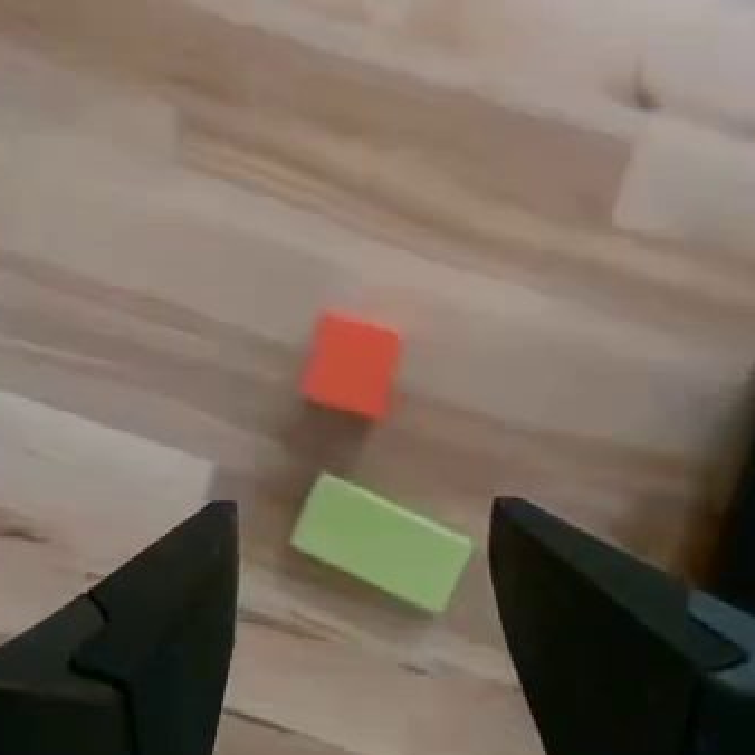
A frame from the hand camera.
<question>If this image were a map with north pointing up, which of the lime green bar or the loose red cube near (354,365) would lie further north?</question>
<answer>the loose red cube</answer>
<question>After rotating the image 180 degrees, would the loose red cube near (354,365) be shown higher than the lime green bar?</question>
<answer>no</answer>
